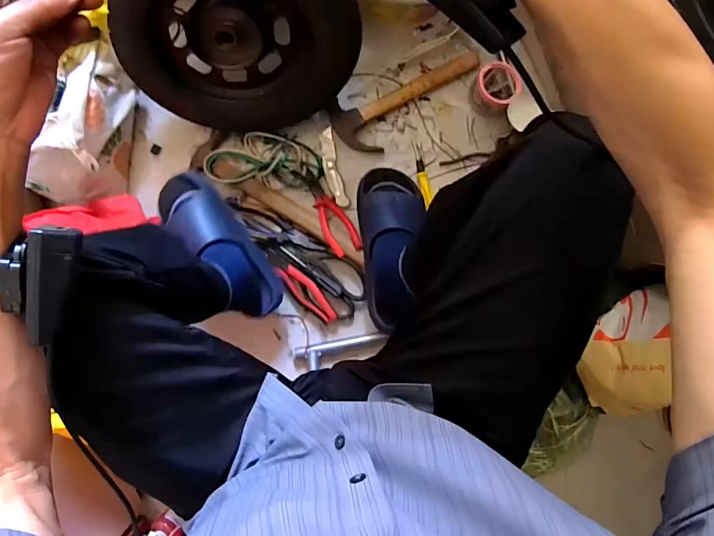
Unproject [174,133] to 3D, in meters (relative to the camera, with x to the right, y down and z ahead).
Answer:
(-0.346, -0.264, 0.793)

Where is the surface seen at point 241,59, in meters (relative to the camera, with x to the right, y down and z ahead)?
(-0.169, -0.323, 0.626)

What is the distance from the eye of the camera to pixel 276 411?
38.7 cm

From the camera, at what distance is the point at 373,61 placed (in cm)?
76.0

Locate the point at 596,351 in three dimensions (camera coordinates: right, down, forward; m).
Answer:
(0.394, 0.129, 0.649)

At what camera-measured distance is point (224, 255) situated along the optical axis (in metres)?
0.641

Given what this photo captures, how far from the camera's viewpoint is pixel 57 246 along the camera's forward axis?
0.204 m

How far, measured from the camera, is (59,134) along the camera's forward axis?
0.592m

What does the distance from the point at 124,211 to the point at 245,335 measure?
0.320m

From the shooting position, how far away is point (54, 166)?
0.655 metres

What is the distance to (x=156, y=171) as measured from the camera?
2.638ft

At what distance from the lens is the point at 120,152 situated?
0.757m

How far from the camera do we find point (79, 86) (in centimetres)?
60.8
